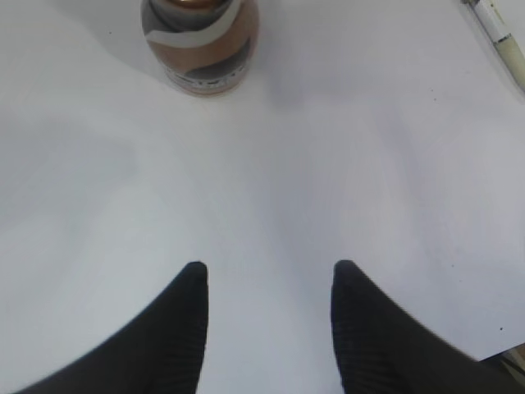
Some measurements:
The gripper's remaining advance to be level with the pen is 207 millimeters.
Pointing the fingers straight at the pen calls for a shift of 169 millimeters to the right and 61 millimeters up.
From the end effector fingertips to the bottle it is 113 millimeters.
